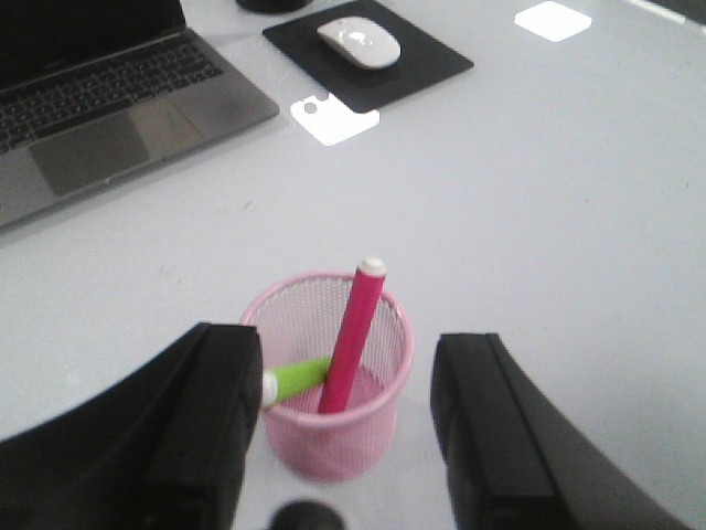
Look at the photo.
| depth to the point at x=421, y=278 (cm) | 41.2 |
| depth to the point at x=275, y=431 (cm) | 28.2 |
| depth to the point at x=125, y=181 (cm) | 48.4 |
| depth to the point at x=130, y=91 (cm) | 55.8 |
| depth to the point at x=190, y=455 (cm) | 8.0 |
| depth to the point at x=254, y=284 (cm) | 41.0 |
